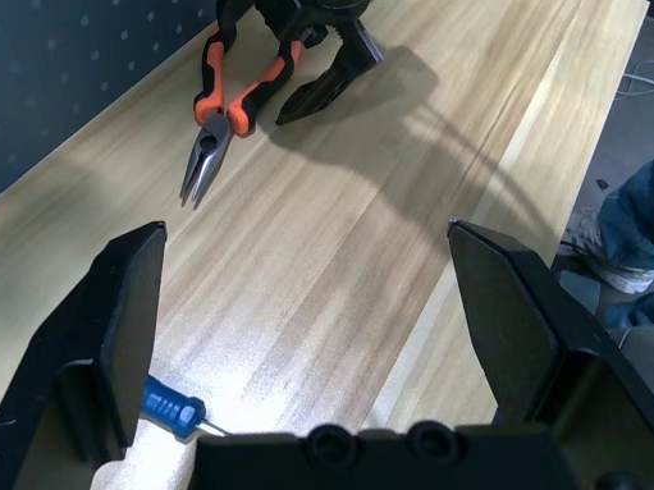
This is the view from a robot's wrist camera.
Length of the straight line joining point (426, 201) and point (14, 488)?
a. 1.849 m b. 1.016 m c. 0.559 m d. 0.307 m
d

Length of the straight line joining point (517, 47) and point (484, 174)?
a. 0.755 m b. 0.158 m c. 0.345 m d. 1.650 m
b

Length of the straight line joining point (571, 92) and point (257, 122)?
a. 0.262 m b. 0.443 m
a

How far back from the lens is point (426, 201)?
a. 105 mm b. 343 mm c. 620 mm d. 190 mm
b

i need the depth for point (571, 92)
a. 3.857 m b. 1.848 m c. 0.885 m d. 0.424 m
d

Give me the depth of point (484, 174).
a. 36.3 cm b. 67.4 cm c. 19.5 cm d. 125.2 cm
a

